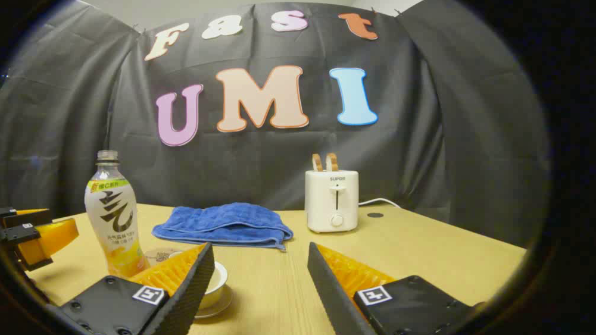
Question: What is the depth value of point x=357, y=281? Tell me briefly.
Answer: Maybe 3.4 inches.

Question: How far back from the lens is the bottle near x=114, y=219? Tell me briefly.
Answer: 4.5 inches, roughly.

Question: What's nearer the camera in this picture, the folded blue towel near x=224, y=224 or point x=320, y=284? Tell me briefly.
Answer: Point x=320, y=284 is closer to the camera.

